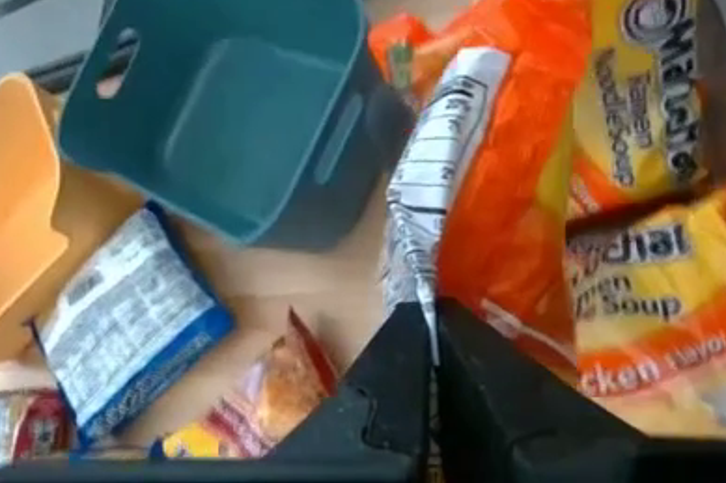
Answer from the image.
The width across the beef packet at (137, 321) works out to 0.115 meters.
Measured from the camera, the beef packet at (137, 321) is 0.368 meters away.
The Euclidean distance from the orange Maruchan packet at (672, 310) to the teal bin at (252, 122) measures 0.288 meters.
The distance between the lens and the teal bin is 0.411 meters.
Seen from the camera, the orange Maruchan packet at (672, 310) lies at a depth of 0.219 meters.
